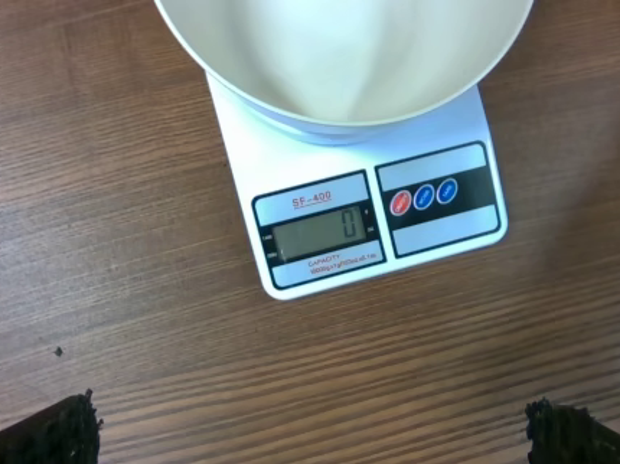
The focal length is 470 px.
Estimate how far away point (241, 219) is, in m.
0.285
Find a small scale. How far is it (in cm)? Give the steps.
Pixel: (368, 208)
Edge pixels: (238, 192), (488, 128)
Size in the image = sqrt((488 - 238)^2 + (192 - 128)^2) = 258 px
Real size ≈ 15.1 cm
Distance from the camera = focal length * real size / size in the image = 470 * 15.1 / 258 = 27.5 cm
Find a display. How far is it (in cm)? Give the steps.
Pixel: (332, 229)
Edge pixels: (277, 245), (361, 222)
Size in the image = sqrt((361 - 277)^2 + (245 - 222)^2) = 87 px
Real size ≈ 5.0 cm
Distance from the camera = focal length * real size / size in the image = 470 * 5.0 / 87 = 27.0 cm
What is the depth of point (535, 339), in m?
0.300
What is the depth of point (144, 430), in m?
0.279
